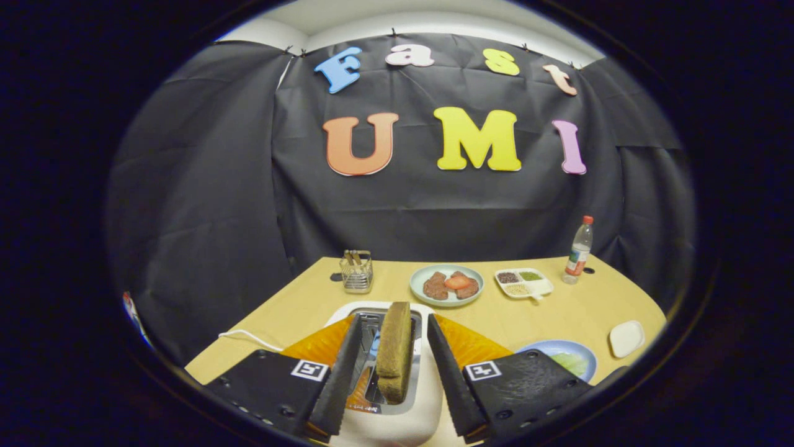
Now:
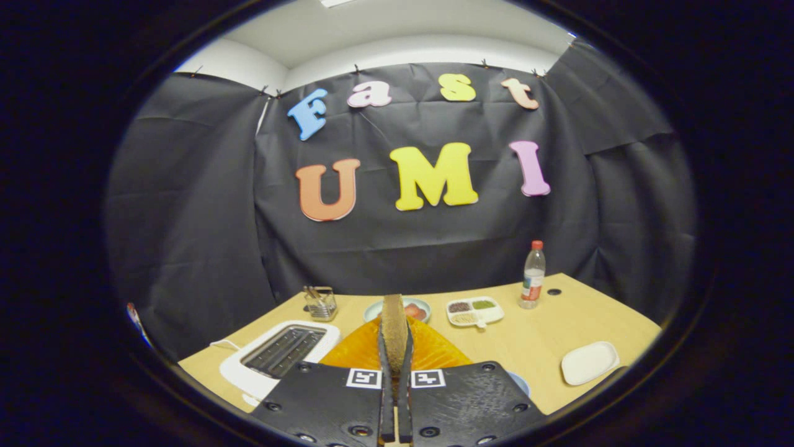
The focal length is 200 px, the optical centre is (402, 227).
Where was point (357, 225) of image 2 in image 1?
[392, 181]
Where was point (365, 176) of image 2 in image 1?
[404, 131]
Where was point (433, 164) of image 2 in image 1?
[479, 126]
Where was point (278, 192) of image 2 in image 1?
[300, 145]
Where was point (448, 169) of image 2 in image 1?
[494, 134]
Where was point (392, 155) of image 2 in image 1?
[436, 112]
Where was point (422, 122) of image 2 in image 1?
[467, 86]
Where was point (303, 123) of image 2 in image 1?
[332, 77]
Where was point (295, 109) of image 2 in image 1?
[323, 65]
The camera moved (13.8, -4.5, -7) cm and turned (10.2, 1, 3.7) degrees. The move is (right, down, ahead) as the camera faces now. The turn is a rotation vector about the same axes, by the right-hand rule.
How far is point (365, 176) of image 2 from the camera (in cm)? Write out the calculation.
In image 1: (404, 131)
Lens distortion: too large to triangulate
Estimated depth ~ 84.1 cm
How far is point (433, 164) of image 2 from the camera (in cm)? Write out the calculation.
In image 1: (479, 126)
Lens distortion: too large to triangulate
Estimated depth ~ 81.2 cm
